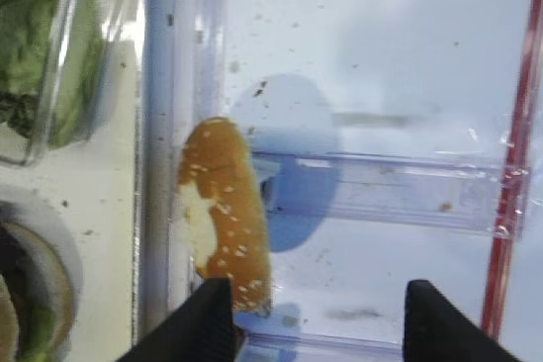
Prompt: Is pulling the red strip near 512,184 to the right in the photo a way to move it away from the bun near 219,184?
Response: yes

Prompt: Sweeping a vertical line from the image's left edge toward its right, would it reach the red strip near 512,184 before the bun near 219,184?
Response: no

